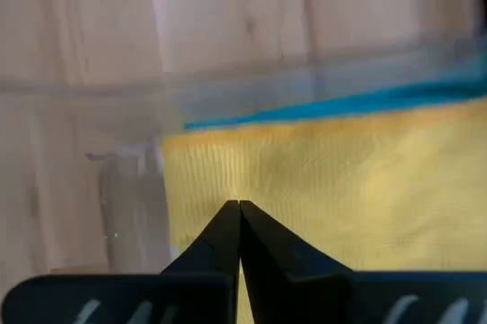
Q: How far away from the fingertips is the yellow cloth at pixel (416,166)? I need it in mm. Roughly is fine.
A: 104
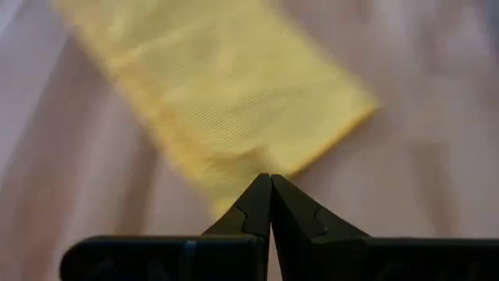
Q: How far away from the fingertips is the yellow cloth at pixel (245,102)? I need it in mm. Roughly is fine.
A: 96
